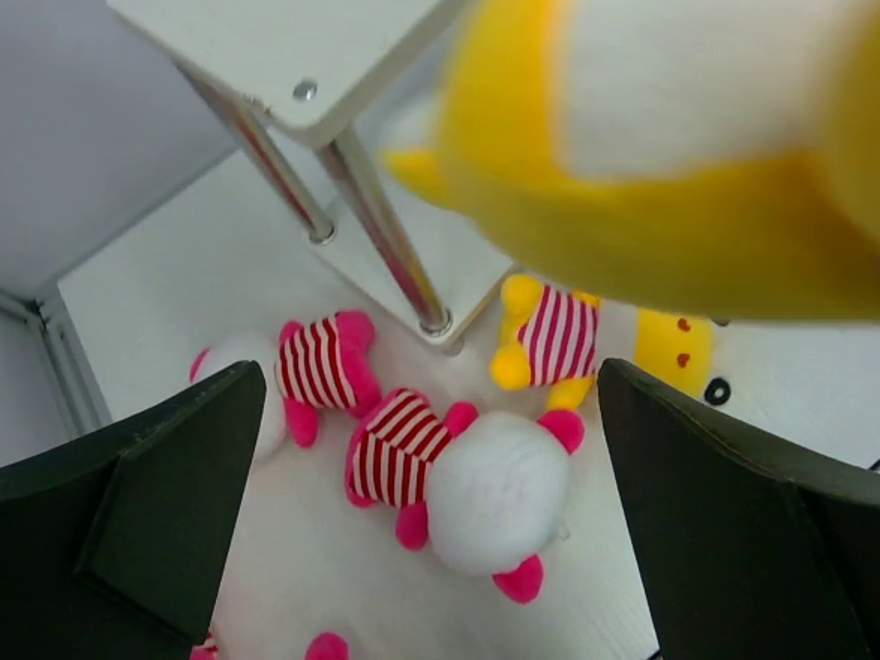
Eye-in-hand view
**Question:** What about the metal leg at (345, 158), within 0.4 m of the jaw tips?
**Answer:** yes

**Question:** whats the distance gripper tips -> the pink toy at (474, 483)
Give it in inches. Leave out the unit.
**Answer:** 12.4

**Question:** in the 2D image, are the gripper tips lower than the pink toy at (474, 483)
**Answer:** no

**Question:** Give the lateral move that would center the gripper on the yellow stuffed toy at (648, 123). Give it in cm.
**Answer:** right by 2.9

